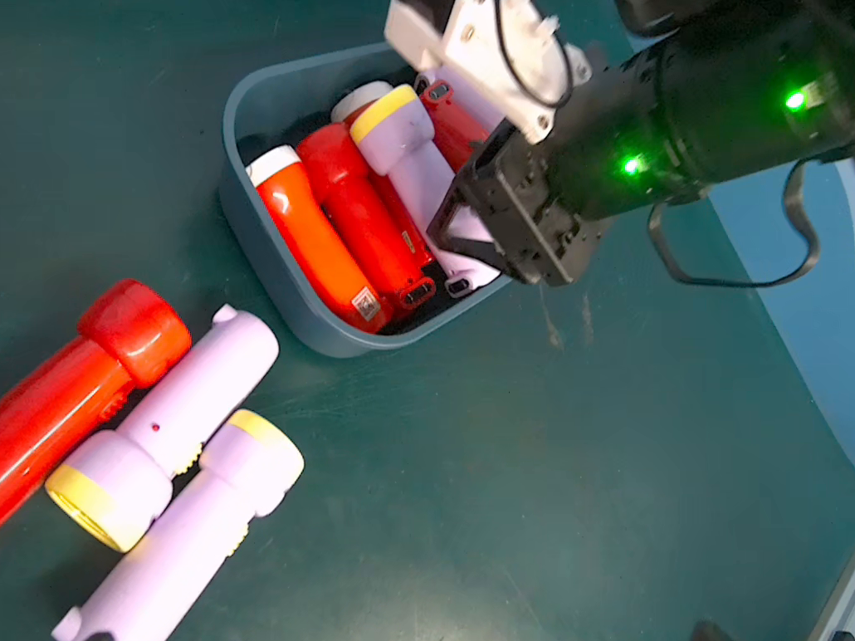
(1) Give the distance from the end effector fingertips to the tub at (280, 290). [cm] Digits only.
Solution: 23.7
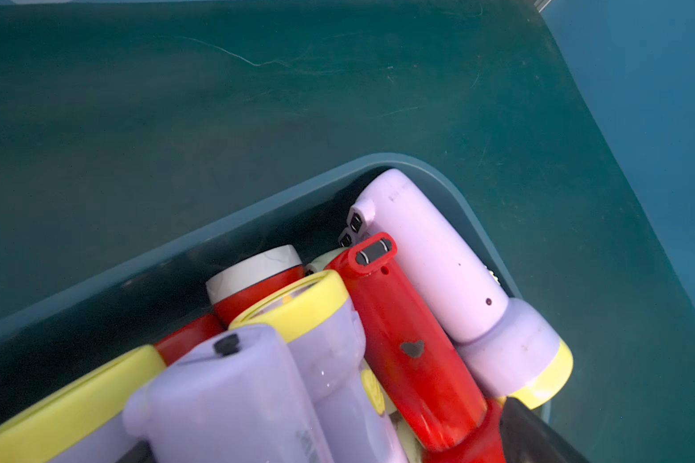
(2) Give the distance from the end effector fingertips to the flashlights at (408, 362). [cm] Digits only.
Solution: 3.6
